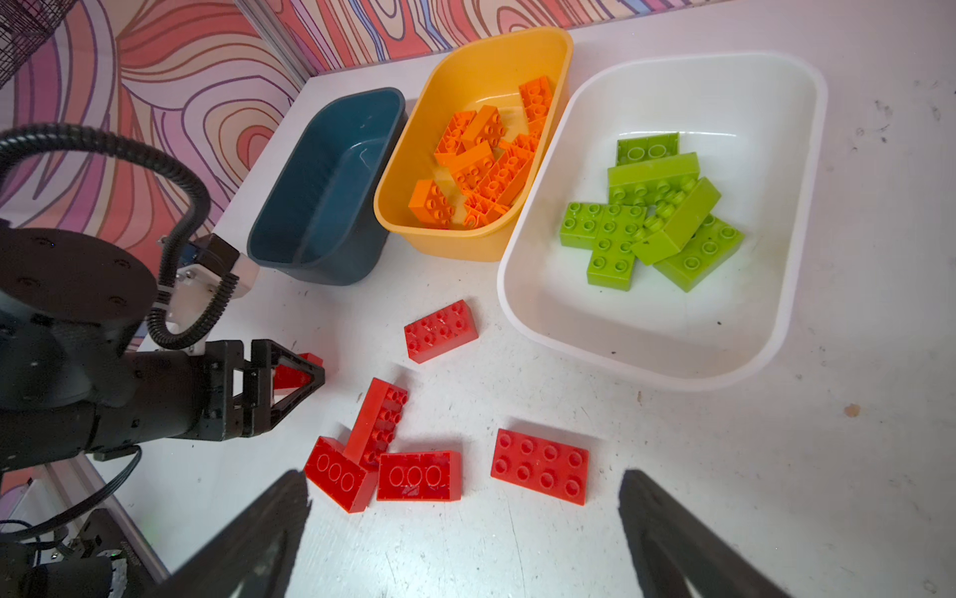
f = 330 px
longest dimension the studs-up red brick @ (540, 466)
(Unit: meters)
About 0.064 metres

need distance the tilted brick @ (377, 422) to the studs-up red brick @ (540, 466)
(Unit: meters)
About 0.135 metres

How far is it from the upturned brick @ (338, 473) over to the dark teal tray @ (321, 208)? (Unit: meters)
About 0.336 metres

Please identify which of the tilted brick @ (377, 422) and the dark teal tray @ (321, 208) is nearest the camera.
The tilted brick

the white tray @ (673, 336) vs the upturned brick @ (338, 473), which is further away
The upturned brick

